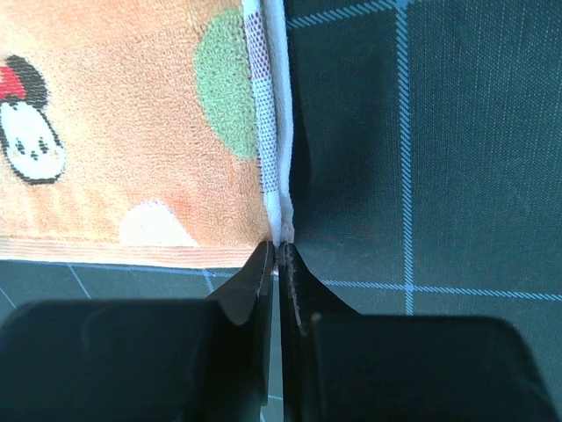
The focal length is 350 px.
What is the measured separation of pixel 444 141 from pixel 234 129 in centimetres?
7.3

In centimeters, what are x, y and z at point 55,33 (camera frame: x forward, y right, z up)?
(12.6, -8.4, 6.5)

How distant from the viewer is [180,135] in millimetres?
133

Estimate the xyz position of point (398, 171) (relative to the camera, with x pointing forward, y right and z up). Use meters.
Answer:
(0.124, 0.042, 0.014)

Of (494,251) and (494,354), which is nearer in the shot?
(494,354)

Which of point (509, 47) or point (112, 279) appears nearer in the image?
point (509, 47)

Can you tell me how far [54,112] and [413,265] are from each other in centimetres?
16.5

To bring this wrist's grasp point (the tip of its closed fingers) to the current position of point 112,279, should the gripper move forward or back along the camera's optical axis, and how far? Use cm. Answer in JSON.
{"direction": "forward", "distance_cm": 7.2}

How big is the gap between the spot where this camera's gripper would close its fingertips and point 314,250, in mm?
18

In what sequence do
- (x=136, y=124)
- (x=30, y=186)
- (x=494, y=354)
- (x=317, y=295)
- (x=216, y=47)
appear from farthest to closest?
(x=30, y=186) > (x=136, y=124) > (x=216, y=47) > (x=317, y=295) > (x=494, y=354)

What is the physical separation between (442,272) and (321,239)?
51 millimetres

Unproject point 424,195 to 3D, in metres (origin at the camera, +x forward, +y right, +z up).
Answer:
(0.125, 0.052, 0.005)

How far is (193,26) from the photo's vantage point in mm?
112

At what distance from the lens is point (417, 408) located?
0.094ft

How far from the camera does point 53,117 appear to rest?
147 mm

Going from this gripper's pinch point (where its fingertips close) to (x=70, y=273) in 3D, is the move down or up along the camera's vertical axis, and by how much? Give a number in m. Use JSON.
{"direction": "down", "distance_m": 0.026}

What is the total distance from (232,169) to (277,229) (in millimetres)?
31

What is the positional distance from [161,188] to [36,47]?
7.0cm

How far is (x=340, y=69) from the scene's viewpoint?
11.2 centimetres

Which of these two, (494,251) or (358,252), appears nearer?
(494,251)

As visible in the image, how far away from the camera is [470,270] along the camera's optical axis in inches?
5.31

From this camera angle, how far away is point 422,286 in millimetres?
146

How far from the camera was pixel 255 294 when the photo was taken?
3.55 inches

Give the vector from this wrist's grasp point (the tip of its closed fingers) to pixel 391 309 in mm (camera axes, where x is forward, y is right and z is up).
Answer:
(9, 53, -27)

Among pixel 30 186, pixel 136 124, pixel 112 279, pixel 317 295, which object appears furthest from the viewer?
pixel 112 279

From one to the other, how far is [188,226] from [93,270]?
4.25 inches

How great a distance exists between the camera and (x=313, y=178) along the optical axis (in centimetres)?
13.6
